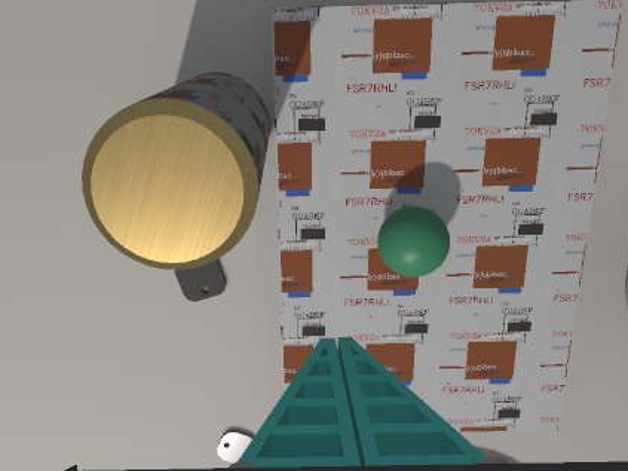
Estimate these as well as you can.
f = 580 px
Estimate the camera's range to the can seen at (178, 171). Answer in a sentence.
The distance from the camera to the can seen at (178, 171) comes out to 16.5 cm.

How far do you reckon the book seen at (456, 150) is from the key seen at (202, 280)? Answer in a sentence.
distance from the book seen at (456, 150) to the key seen at (202, 280) is roughly 15.2 cm

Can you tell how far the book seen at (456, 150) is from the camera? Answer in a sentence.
Along the camera's viewing axis, the book seen at (456, 150) is 28.8 cm out.

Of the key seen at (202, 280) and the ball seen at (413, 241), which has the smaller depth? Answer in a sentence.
In this photo, of the key seen at (202, 280) and the ball seen at (413, 241), the one closer to the camera is the ball.

